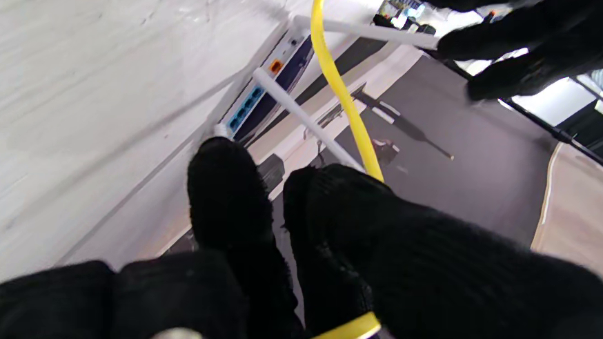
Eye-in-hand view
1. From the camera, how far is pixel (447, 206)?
76.4 cm
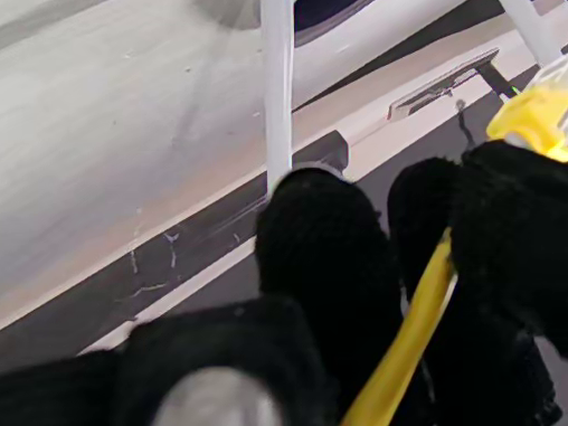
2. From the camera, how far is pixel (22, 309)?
53.1 cm
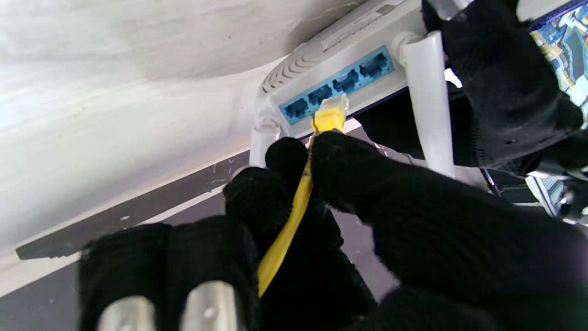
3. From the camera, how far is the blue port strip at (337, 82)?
14.1 cm
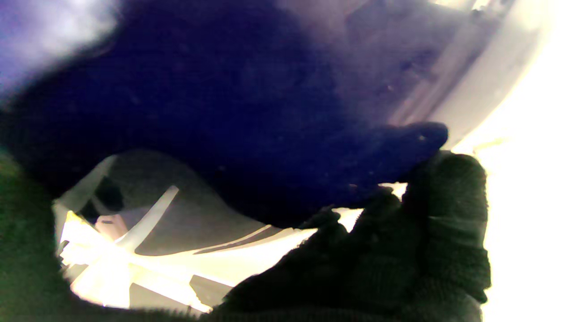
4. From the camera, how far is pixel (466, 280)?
8.0 cm
